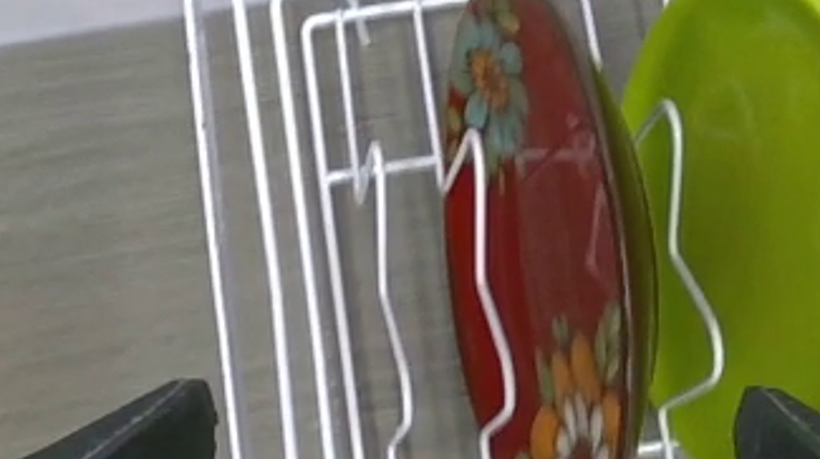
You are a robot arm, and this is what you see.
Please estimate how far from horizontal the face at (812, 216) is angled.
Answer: roughly 76 degrees
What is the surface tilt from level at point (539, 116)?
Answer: roughly 74 degrees
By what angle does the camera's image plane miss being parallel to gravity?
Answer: roughly 74 degrees
